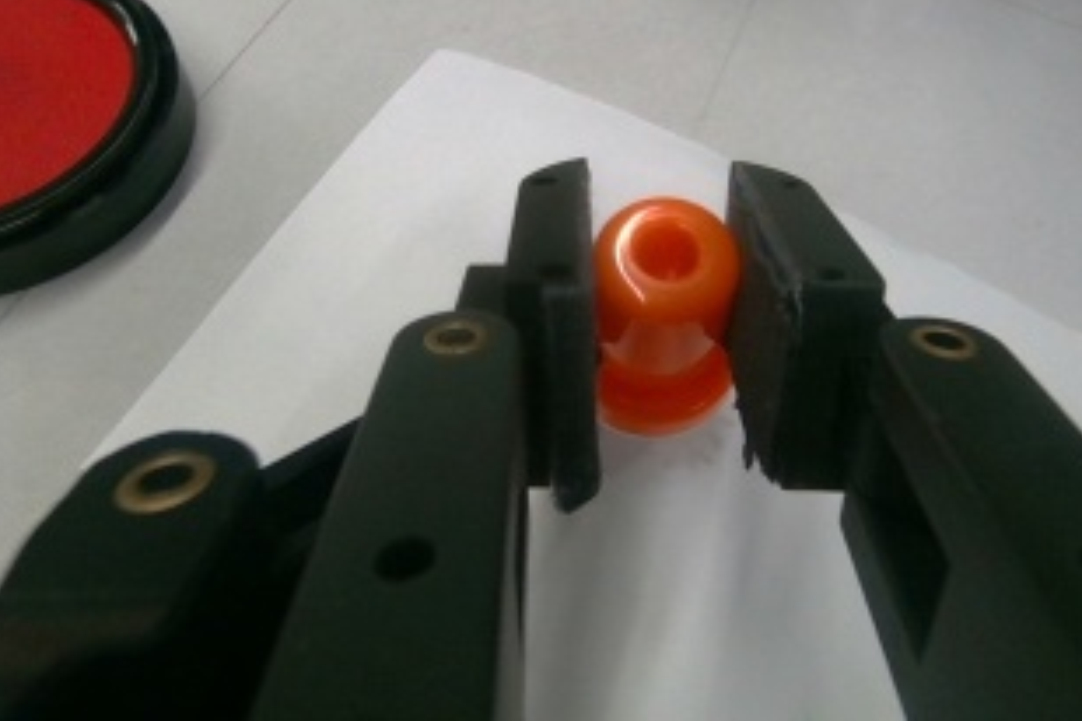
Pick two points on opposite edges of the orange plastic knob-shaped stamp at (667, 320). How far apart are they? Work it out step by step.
Real span ≈ 3.2 cm
Edge pixels: (667, 201), (667, 432)
Span in the image = 432 - 201 = 231 px
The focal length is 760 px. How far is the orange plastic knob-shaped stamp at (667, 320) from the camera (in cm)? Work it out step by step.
Depth = focal length × real span / span in the image = 760 × 3.2 / 231 = 10.5 cm
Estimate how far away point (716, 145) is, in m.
0.158
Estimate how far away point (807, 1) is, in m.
0.183
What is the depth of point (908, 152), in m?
0.164
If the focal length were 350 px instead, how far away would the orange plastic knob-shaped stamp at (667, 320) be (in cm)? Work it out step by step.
Depth = focal length × real span / span in the image = 350 × 3.2 / 231 = 4.8 cm
